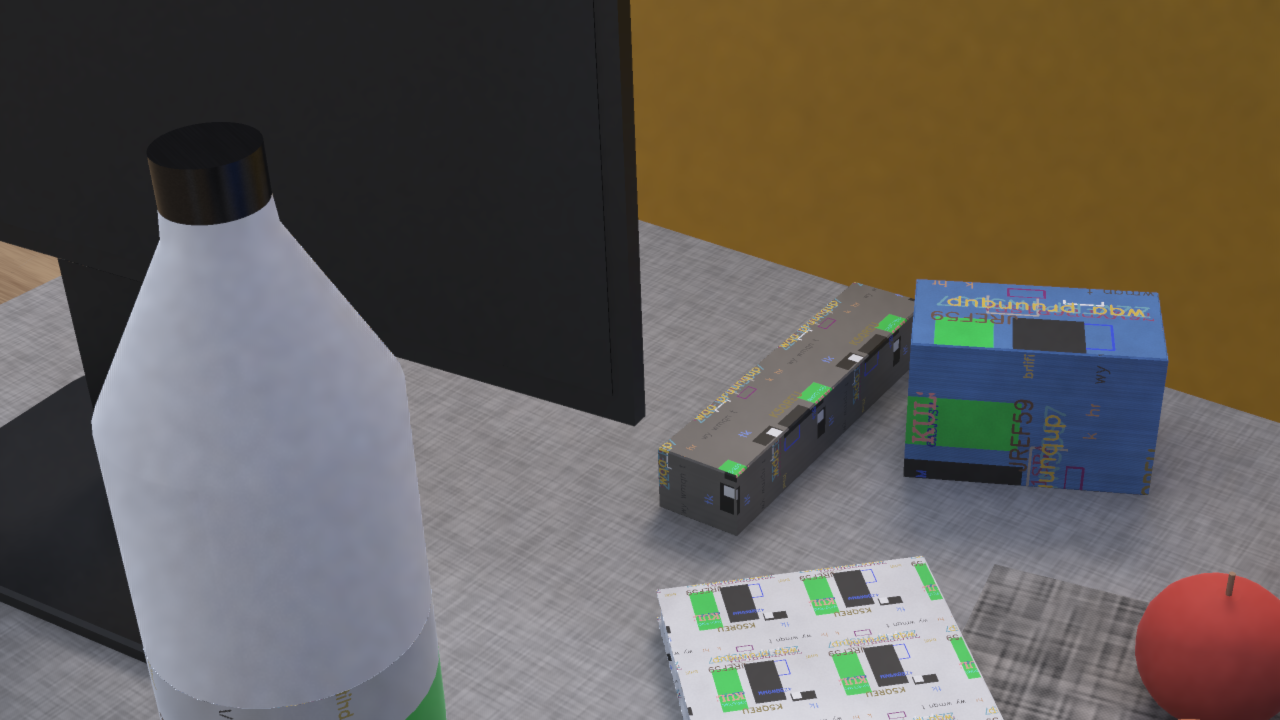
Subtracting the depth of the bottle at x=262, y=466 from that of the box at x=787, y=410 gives 38.1 centimeters.
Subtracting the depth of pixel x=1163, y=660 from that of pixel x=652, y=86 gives 71.7 centimeters.
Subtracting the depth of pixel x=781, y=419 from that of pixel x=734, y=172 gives 54.3 centimeters.
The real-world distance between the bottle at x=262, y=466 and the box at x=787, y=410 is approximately 41.8 centimeters.
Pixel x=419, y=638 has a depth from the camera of 52.0 centimeters.
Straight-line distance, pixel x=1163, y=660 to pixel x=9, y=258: 204.1 centimeters.
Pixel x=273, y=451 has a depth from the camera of 45.5 centimeters.
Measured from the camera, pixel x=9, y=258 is 238.5 centimeters away.
